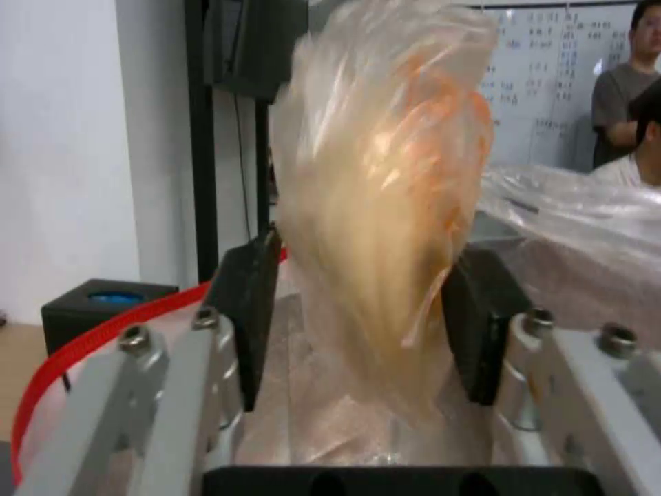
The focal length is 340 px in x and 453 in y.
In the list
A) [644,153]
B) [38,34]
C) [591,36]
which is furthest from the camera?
[591,36]

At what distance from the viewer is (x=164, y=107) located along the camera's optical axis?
0.777 metres

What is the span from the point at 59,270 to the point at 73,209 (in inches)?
4.49

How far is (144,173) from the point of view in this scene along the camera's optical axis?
0.727 metres

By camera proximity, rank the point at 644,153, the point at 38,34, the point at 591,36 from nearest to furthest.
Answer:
the point at 38,34, the point at 644,153, the point at 591,36

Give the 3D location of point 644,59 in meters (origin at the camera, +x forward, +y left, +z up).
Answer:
(2.085, -1.963, 0.879)

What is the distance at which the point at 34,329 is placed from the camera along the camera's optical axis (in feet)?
2.458

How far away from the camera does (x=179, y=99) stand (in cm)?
82.6

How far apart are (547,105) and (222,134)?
237.0cm

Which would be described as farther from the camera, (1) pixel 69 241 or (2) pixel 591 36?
(2) pixel 591 36

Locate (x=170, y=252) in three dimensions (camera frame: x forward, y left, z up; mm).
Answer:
(833, 406, -12)

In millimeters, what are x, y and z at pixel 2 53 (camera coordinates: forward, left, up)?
(653, 650, 284)

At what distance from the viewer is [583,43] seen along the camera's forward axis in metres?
2.287

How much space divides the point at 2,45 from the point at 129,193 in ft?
1.017

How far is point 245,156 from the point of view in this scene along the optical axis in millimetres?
1217

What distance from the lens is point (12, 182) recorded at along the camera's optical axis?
69.8 cm

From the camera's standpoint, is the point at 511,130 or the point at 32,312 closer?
the point at 32,312

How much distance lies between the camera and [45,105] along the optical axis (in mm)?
667

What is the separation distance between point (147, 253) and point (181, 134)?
0.246m

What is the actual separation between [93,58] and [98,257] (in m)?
0.305

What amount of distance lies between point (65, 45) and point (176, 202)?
0.315 metres

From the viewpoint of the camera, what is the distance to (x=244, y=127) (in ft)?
3.903
